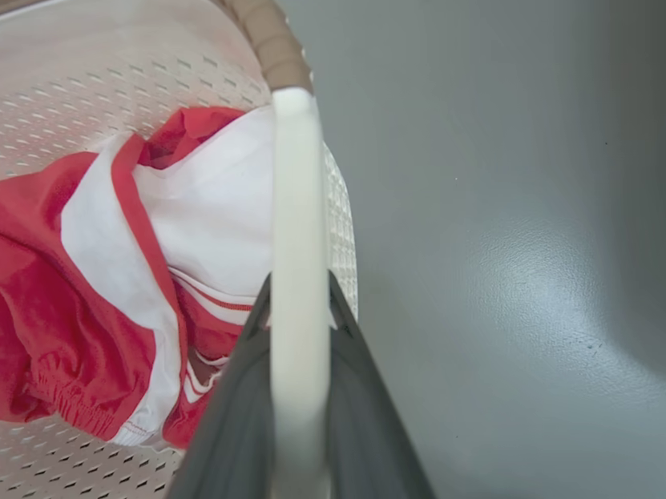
Query: Tell me the distance from the camera to the garment near 38,297. Use centimeters. Digits only.
Result: 18.0
Query: What's the depth to point 82,304? Use centimeters. Digits only.
Result: 19.3
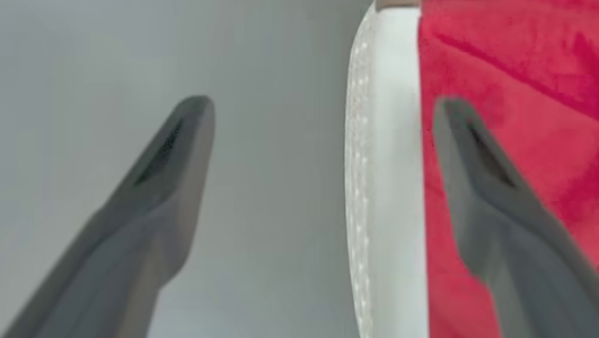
Query: Tell me the distance from the camera to point 196,153. Use centimeters. Digits only.
Result: 9.6
Query: What's the depth to point 548,39? Use centimeters. Digits only.
Result: 17.0
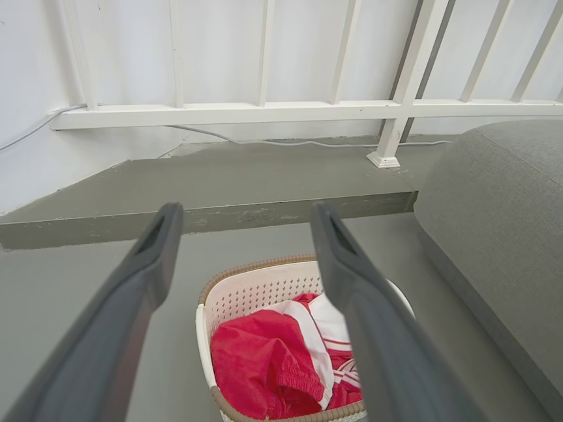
Query: Tell me the distance from the camera to point 530,241. Use centimeters. Digits only.
Result: 49.2
Query: What's the depth to the basket near 253,286? Use centimeters. Digits only.
Result: 53.5
